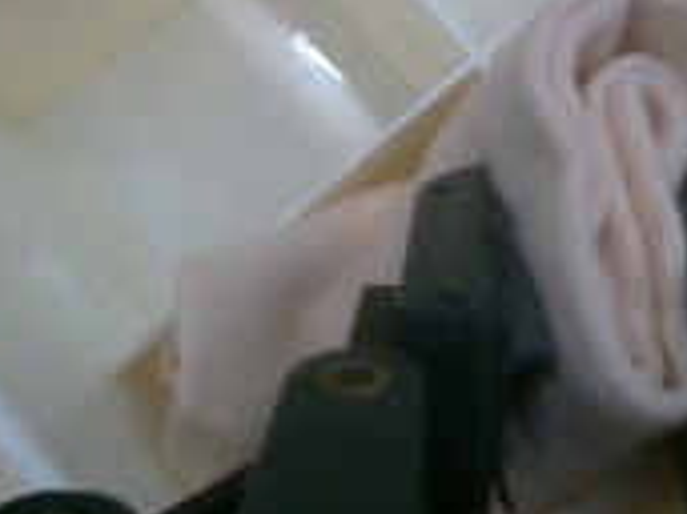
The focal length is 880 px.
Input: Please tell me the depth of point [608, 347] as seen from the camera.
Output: 7.8 cm.
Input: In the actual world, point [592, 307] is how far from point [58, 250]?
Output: 9.3 cm.
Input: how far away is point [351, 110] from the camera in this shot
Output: 16.9 cm.
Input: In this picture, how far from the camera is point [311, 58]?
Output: 17.0 cm.
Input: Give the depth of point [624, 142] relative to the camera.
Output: 8.8 cm.
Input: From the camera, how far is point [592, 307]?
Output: 7.9 cm.
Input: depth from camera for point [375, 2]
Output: 14.5 cm.
